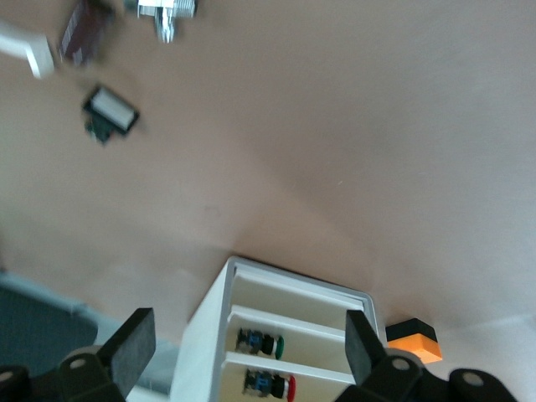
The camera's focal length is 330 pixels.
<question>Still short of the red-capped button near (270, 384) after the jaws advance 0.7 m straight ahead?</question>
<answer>no</answer>
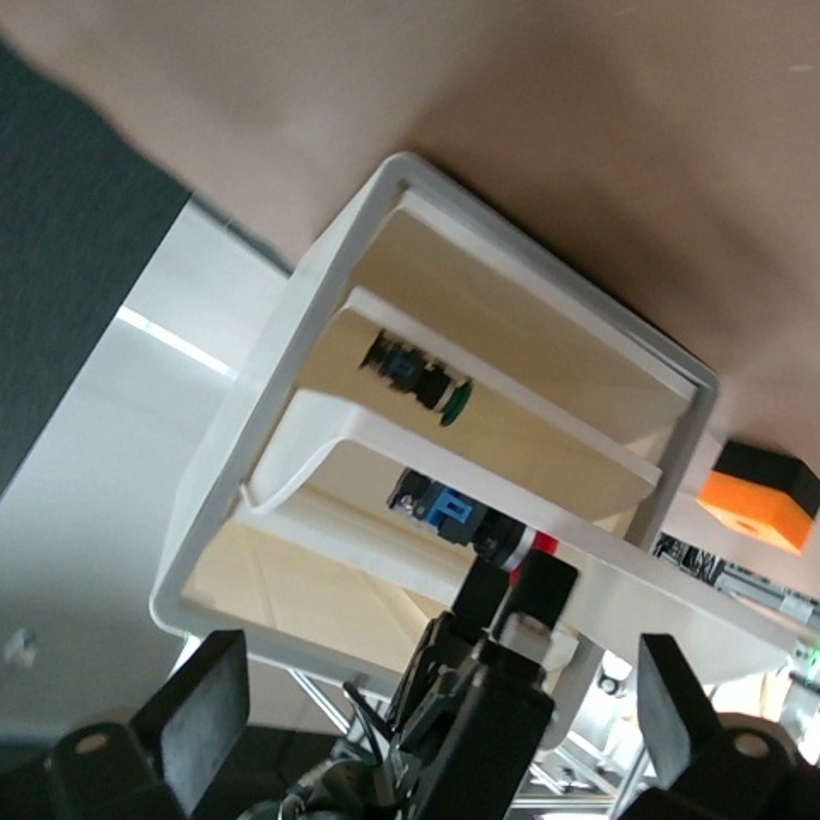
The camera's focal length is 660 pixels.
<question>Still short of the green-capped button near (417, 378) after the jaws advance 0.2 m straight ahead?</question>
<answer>yes</answer>
